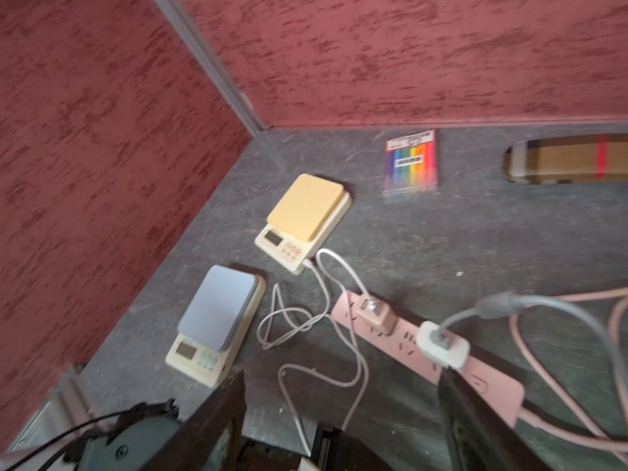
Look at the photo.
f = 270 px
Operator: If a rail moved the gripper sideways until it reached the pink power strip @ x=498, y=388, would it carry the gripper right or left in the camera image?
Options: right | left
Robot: right
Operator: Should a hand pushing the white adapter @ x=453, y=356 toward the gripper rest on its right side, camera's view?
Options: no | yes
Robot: yes
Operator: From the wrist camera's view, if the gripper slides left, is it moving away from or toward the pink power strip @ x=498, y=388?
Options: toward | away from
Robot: away from
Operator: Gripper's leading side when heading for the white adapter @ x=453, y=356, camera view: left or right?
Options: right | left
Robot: right
